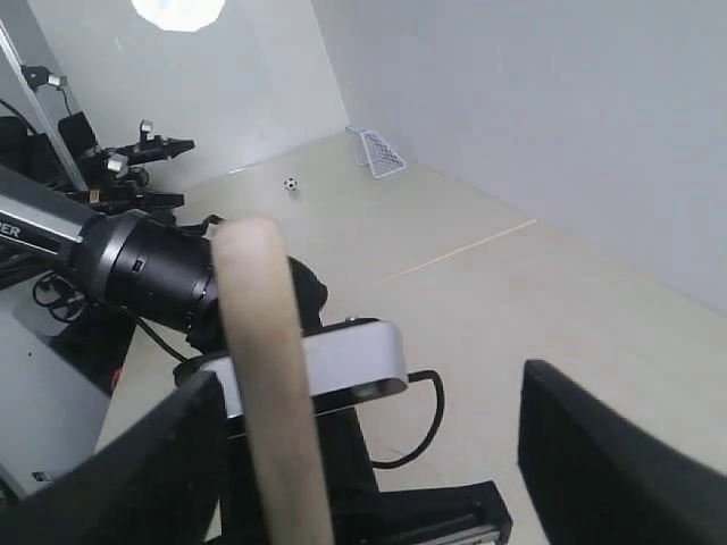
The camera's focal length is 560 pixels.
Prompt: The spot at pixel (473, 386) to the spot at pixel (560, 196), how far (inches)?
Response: 13.5 in.

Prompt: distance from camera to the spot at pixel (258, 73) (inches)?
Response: 76.1 in.

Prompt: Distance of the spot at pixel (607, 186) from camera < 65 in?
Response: Yes.

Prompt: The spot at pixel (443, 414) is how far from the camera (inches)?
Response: 22.1 in.

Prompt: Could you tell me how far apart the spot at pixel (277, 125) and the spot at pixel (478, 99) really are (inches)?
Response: 47.1 in.

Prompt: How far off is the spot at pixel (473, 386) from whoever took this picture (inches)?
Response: 23.0 in.

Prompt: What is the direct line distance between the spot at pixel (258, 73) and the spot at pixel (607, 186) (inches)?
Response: 59.5 in.

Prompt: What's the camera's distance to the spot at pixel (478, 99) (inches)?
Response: 36.7 in.

